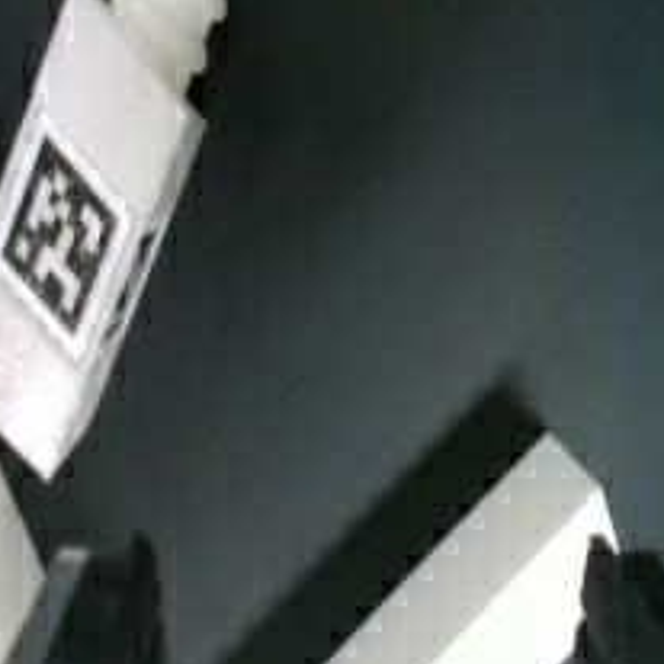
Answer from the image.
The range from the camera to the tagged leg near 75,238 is one hundred nineteen millimetres.
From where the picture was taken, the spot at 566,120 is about one hundred fifty-six millimetres away.
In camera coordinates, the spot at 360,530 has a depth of one hundred sixty-four millimetres.
